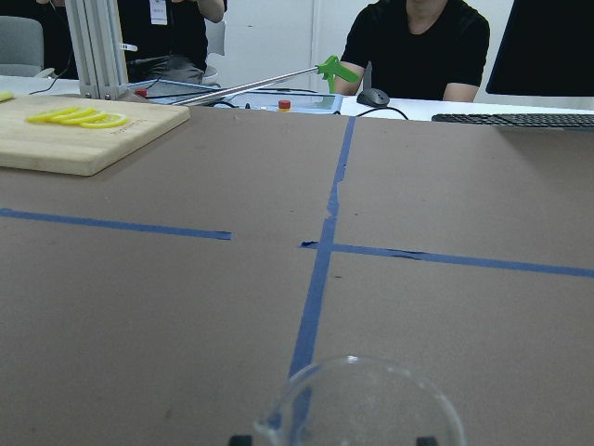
line length point column 417, row 226 to point column 481, row 403 (inches) ... 7
point column 375, row 343 distance from viewpoint (inches) ... 9
depth order point column 481, row 403 vs point column 13, row 118 - farther ... point column 13, row 118
depth reading for point column 558, row 132 (inches) ... 24
depth of point column 417, row 226 (inches) ... 14
point column 548, row 235 camera distance (inches) ... 13
